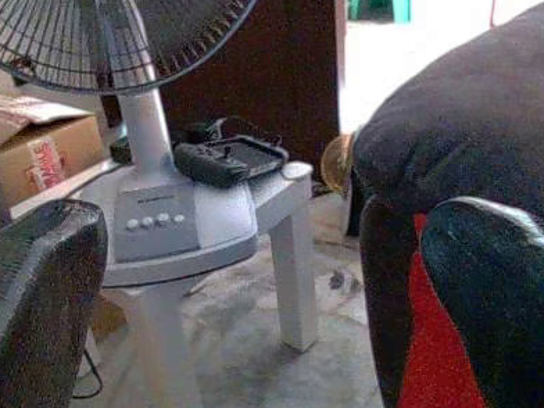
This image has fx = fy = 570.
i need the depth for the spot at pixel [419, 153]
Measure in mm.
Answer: 441
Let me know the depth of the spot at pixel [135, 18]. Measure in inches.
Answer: 21
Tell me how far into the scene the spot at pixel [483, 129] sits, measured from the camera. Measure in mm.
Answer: 420
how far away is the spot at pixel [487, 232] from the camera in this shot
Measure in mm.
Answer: 87
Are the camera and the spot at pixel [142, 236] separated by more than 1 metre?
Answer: Nope
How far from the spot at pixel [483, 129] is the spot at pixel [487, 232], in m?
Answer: 0.36
